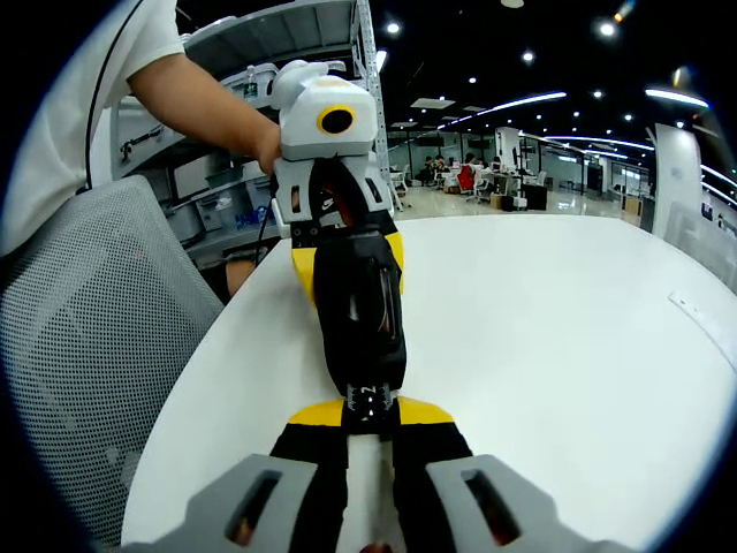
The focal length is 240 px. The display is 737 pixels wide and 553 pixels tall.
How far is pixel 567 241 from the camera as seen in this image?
0.34m

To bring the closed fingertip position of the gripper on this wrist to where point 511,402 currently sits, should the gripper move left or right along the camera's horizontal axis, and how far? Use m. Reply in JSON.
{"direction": "right", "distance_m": 0.077}

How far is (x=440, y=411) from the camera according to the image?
3.57 inches

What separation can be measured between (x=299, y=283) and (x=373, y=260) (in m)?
0.19

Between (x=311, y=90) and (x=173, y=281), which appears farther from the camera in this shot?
(x=173, y=281)

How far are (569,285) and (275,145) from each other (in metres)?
0.35

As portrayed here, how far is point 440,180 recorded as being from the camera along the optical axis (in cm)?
549.2

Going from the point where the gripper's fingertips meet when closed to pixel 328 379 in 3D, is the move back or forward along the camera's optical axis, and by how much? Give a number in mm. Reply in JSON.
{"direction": "forward", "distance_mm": 25}

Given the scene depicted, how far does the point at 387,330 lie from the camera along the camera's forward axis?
0.391ft

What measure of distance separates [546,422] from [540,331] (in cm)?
8.8

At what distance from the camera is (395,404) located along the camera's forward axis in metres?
0.11

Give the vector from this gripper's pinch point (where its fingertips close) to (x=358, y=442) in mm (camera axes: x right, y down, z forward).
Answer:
(-11, 18, -21)

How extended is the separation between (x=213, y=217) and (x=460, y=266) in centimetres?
129.4

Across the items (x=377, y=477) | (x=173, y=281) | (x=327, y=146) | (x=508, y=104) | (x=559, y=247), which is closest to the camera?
(x=377, y=477)

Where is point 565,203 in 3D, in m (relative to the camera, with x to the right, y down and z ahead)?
(3.962, -1.671, 3.639)

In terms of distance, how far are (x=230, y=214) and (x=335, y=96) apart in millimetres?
1107

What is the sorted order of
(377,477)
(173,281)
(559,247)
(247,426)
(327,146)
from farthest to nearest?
(559,247) > (173,281) > (327,146) > (247,426) > (377,477)

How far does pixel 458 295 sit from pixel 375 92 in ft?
2.94

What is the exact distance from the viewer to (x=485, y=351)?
0.15 m

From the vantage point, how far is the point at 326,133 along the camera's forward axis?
0.15 metres

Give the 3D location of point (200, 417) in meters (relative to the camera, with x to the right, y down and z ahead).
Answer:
(-0.117, 0.090, 0.116)

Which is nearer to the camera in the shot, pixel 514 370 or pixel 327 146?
pixel 514 370

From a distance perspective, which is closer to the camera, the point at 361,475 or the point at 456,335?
the point at 361,475

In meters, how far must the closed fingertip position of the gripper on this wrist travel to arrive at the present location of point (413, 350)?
0.05

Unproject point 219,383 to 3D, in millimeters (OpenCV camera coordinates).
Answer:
(-116, 74, 147)

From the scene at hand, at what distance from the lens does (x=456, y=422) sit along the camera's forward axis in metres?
0.11

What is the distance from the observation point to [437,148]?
545.0 centimetres
